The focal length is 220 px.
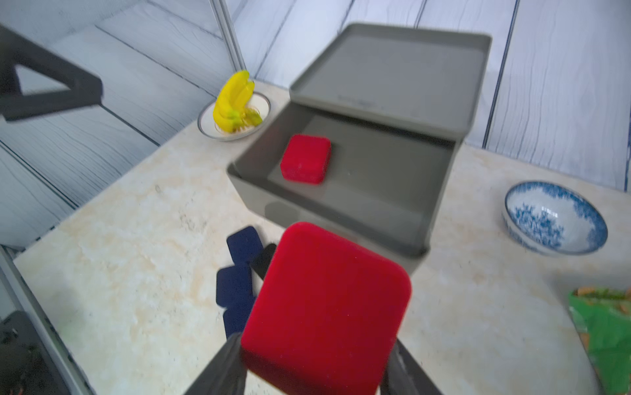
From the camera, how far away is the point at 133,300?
36.8 cm

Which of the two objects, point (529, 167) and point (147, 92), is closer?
point (529, 167)

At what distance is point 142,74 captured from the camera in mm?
553

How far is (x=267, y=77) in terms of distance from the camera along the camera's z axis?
706 millimetres

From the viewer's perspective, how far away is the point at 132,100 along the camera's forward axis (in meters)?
0.557

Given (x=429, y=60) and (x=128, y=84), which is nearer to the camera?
(x=429, y=60)

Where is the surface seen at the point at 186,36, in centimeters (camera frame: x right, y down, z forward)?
(-33.8, -43.2, 59.4)

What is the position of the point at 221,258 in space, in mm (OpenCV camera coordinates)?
(-160, 83, 392)

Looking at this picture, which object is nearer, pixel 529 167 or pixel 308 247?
pixel 308 247

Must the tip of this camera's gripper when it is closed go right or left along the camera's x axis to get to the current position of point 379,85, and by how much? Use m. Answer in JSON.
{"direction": "right", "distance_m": 0.075}

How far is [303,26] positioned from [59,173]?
655 mm

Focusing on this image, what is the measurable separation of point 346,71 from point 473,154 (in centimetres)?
35.2

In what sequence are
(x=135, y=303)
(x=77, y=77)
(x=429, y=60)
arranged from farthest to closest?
(x=135, y=303) → (x=429, y=60) → (x=77, y=77)

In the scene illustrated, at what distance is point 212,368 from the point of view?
0.232ft

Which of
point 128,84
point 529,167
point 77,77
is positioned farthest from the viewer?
point 128,84

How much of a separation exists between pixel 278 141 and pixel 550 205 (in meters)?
0.435

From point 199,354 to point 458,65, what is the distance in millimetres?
482

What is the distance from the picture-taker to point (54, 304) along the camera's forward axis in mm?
378

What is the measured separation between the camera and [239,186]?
23.6 centimetres

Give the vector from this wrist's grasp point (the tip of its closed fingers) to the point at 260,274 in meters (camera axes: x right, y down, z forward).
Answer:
(-0.082, 0.046, 0.257)

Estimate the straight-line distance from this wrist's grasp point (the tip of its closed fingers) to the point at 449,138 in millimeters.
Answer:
204

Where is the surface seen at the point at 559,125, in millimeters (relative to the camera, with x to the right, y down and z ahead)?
(443, -140, 395)

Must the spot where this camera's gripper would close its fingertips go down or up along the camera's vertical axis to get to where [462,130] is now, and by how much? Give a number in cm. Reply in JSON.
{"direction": "up", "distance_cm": 11.6}

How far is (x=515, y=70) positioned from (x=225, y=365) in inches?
22.20

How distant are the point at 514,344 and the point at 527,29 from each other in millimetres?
444

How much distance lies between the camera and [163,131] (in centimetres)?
63.0

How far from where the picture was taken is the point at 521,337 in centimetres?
29.0
